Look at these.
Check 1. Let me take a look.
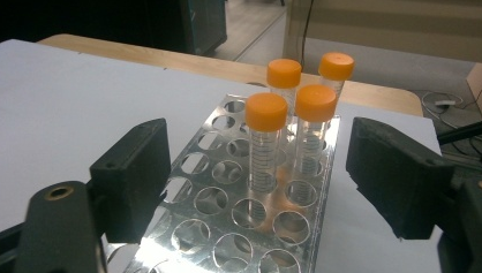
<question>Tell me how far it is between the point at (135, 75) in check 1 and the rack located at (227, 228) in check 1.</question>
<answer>36.0 centimeters or so.</answer>
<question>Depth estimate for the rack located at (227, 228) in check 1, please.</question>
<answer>Roughly 13.5 centimeters.</answer>
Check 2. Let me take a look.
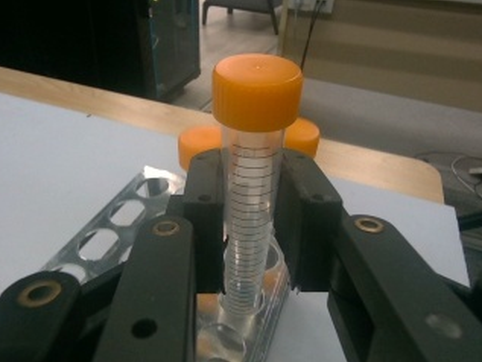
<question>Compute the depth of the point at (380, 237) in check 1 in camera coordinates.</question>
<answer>Estimated at 20.5 centimeters.</answer>
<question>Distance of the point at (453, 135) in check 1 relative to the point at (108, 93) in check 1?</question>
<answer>Best guess: 135.9 centimeters.</answer>
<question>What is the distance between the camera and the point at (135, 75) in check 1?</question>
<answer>It's 41.5 centimeters away.</answer>
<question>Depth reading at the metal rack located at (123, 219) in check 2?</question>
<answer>Looks like 16.8 centimeters.</answer>
